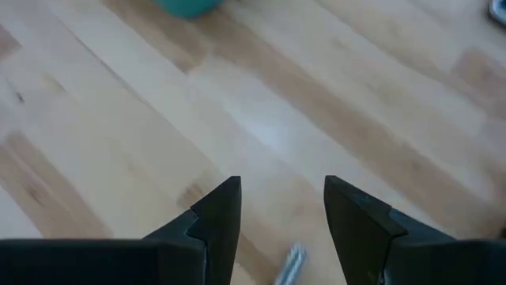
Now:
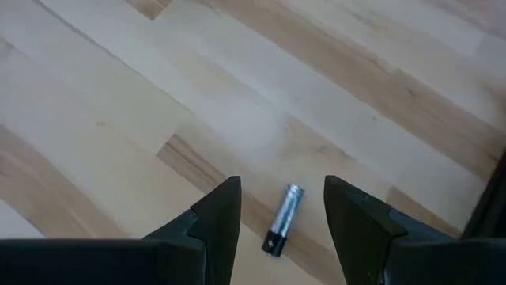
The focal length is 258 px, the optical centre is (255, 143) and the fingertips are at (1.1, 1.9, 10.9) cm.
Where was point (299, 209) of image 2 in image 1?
[300, 271]
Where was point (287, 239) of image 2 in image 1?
out of view
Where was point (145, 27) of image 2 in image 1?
[178, 81]
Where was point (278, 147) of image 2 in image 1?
[286, 204]
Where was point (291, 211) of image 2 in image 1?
[292, 271]
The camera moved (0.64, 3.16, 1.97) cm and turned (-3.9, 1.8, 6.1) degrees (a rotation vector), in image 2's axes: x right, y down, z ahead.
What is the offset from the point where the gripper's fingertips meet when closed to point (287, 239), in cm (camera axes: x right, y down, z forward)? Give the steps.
In image 1: out of view, so can't triangulate
Depth ≈ 18.3 cm
Right of the camera = (x - centre x) · depth / focal length = (287 - 255) · 18.3 / 258 = 2.3 cm
Down from the camera = (y - centre y) · depth / focal length = (239 - 143) · 18.3 / 258 = 6.8 cm
Offset = (right, down, depth) - fingertips = (2.3, 6.8, 18.3) - (1.1, 1.9, 10.9) = (1.2, 4.9, 7.4) cm
Would the fingertips close on that exact spot? no
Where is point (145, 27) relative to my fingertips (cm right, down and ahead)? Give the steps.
In image 1: (178, 81)
Lens distortion: small
With the camera's turn undone = (178, 81) rotated by (3.9, -1.8, -6.1) degrees = (160, 71)
Parallax in y = 71 - 27 = 44 px
Pixels from centre = 71 - 143 = -72 px
Depth = (focal length · move down - pixels from centre · move ahead) / parallax = (258 · 3.16 - (-72) · 1.97) / 44 = (815.28 - (-141.84)) / 44 = 957.12 / 44 = 21.8 cm
Right of the camera ≈ -9.4 cm
Down from the camera ≈ -10.0 cm
Offset = (right, down, depth) - fingertips = (-9.4, -10.0, 21.8) - (1.1, 1.9, 10.9) = (-10.5, -11.9, 10.9) cm
Would the fingertips close on that exact spot? no
